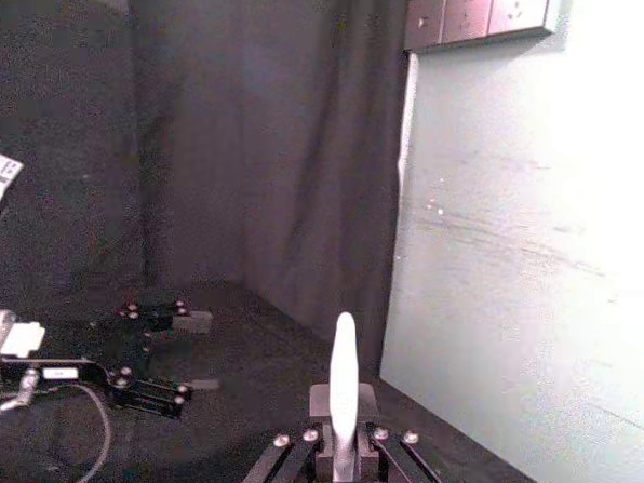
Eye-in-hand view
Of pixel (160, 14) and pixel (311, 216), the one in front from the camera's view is pixel (160, 14).
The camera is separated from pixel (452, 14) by 717mm.
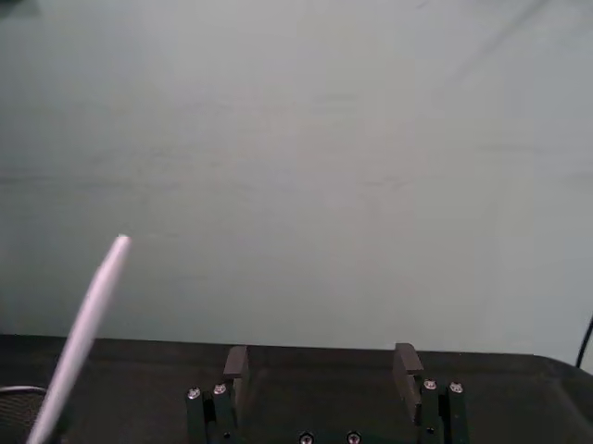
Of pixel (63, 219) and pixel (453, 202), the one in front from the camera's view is pixel (453, 202).
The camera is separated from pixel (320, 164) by 656mm.
